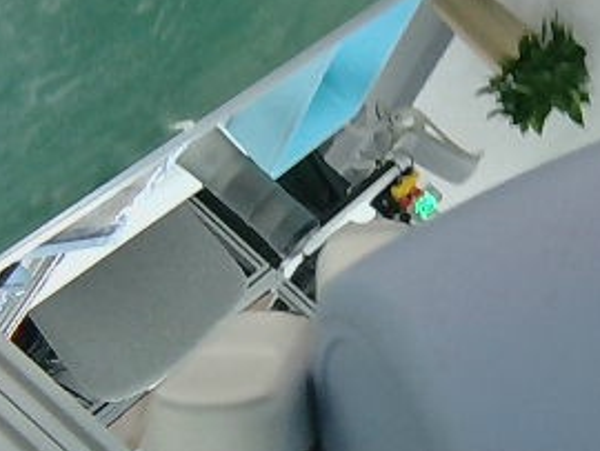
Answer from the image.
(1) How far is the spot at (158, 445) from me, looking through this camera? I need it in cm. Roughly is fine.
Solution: 13
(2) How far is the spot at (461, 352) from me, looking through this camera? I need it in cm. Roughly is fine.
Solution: 10
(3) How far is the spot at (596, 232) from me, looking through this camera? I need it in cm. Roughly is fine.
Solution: 11
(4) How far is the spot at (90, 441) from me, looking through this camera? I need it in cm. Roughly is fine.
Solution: 68
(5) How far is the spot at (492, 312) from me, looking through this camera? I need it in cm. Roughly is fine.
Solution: 10
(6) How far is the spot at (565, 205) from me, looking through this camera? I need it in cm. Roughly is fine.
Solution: 11
